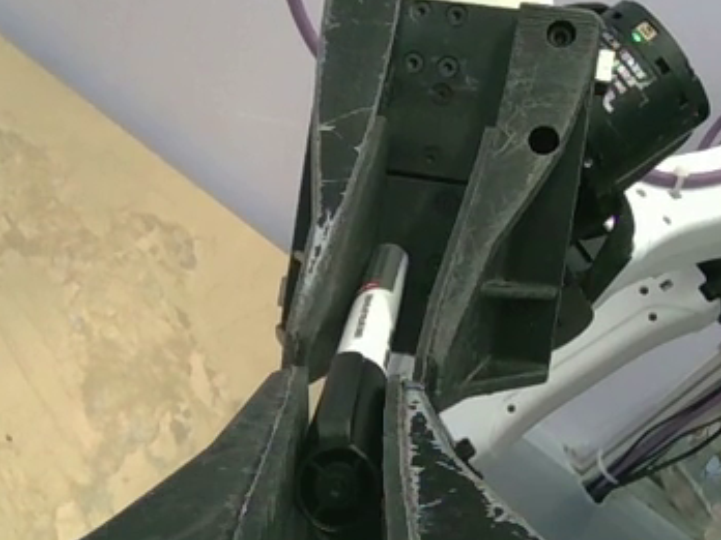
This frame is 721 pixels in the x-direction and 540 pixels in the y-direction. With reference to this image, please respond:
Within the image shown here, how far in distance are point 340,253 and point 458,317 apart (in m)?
0.028

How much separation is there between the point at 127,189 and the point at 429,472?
29.69 inches

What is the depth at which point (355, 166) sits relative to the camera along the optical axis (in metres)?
0.212

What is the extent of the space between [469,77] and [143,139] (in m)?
0.703

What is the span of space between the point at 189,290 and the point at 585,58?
586mm

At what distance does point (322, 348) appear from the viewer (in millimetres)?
179

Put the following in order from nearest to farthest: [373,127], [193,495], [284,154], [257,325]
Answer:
1. [193,495]
2. [373,127]
3. [257,325]
4. [284,154]

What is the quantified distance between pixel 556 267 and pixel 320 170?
68mm

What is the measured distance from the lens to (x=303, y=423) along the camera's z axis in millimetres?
127

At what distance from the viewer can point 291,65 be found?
825 mm

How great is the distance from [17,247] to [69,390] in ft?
0.430

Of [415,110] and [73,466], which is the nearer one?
[415,110]

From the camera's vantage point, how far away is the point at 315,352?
0.178m

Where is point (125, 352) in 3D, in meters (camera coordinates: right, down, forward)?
(-0.178, 0.062, 0.684)

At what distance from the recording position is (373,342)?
16.1 cm

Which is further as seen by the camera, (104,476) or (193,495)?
(104,476)

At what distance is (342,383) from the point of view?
138 millimetres

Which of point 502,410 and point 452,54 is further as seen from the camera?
point 502,410

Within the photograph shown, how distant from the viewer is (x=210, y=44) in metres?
0.832

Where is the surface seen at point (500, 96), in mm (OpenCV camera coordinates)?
(37, -46, 233)

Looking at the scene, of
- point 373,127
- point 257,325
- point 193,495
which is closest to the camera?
point 193,495

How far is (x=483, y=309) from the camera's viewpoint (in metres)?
0.222

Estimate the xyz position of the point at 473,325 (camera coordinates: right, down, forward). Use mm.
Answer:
(26, 13, 205)
